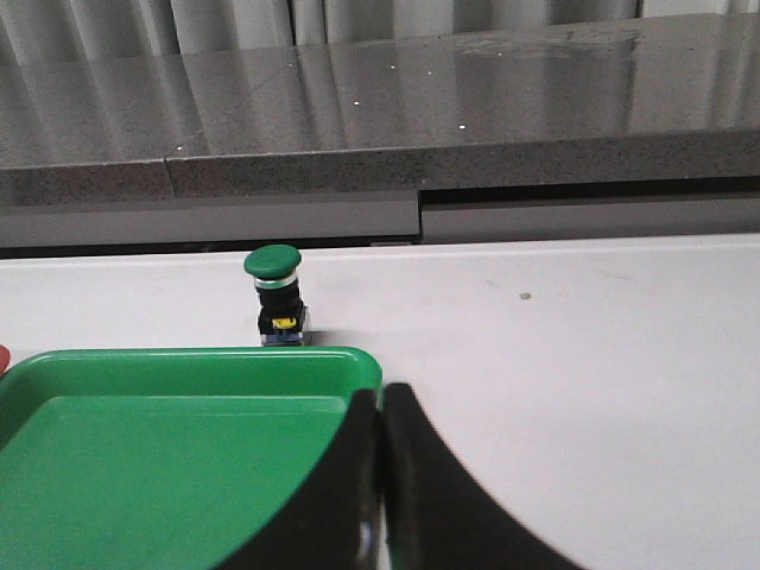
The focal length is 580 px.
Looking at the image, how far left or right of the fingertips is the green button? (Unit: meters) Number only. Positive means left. 0.073
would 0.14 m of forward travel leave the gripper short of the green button Yes.
